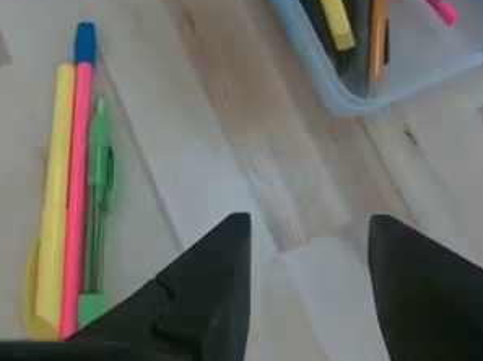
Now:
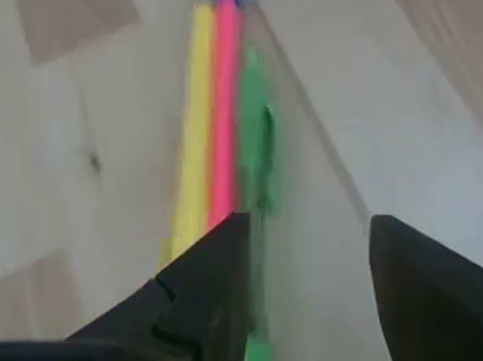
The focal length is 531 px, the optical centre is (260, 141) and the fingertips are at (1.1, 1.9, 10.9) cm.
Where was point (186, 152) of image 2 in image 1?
[50, 169]
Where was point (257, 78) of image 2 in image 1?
[104, 122]
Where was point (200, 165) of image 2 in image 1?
[62, 181]
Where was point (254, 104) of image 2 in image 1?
[101, 141]
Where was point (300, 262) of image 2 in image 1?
[125, 246]
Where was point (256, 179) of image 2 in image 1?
[101, 192]
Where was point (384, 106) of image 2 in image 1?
[184, 146]
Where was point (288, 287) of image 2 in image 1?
[117, 262]
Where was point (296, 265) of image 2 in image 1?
[123, 248]
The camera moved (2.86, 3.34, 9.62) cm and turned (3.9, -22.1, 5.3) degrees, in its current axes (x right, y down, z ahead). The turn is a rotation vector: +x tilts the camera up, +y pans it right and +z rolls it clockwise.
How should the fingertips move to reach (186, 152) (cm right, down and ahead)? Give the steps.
In image 1: (50, 169)
Lens distortion: small
Without the rotation = (50, 169) rotated by (-3.9, 22.1, -5.3) degrees = (269, 212)
Parallax in x = 269 - 186 = 83 px
Pixels from centre = 269 - 260 = 9 px
Depth = (focal length * move right - pixels from centre * move ahead) / parallax = (531 * 2.86 - 9 * 9.62) / 83 = (1518.66 - 86.58) / 83 = 1432.08 / 83 = 17.3 cm
Right of the camera = (x - centre x) * depth / focal length = (186 - 260) * 17.3 / 531 = -2.4 cm
Down from the camera = (y - centre y) * depth / focal length = (152 - 141) * 17.3 / 531 = 0.4 cm
Offset = (right, down, depth) - fingertips = (-2.4, 0.4, 17.3) - (1.1, 1.9, 10.9) = (-3.5, -1.5, 6.4) cm
Between the fingers? no
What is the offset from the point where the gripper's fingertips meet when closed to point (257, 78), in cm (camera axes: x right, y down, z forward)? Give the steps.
In image 1: (104, 122)
Lens distortion: small
Without the rotation = (104, 122) rotated by (-3.9, 22.1, -5.3) degrees = (314, 163)
Parallax in y = 163 - 78 = 85 px
Pixels from centre = 163 - 141 = 22 px
Depth = (focal length * move down - pixels from centre * move ahead) / parallax = (531 * 3.34 - 22 * 9.62) / 85 = (1773.54 - 211.64) / 85 = 1561.9 / 85 = 18.4 cm
Right of the camera = (x - centre x) * depth / focal length = (257 - 260) * 18.4 / 531 = -0.1 cm
Down from the camera = (y - centre y) * depth / focal length = (78 - 141) * 18.4 / 531 = -2.2 cm
Offset = (right, down, depth) - fingertips = (-0.1, -2.2, 18.4) - (1.1, 1.9, 10.9) = (-1.2, -4.1, 7.5) cm
Between the fingers? no
